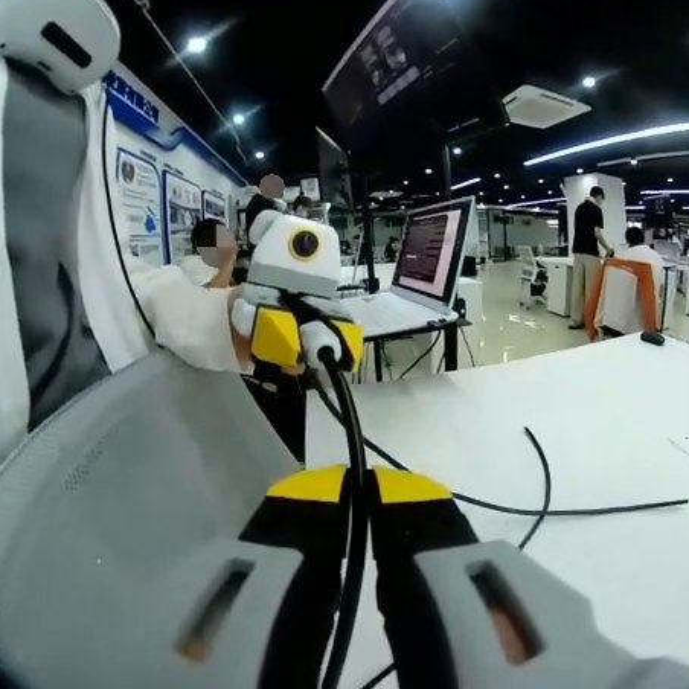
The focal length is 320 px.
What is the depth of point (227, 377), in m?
0.368
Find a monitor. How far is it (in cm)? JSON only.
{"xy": [427, 269], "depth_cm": 71.7}
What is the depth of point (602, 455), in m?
0.356
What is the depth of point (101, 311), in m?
0.223
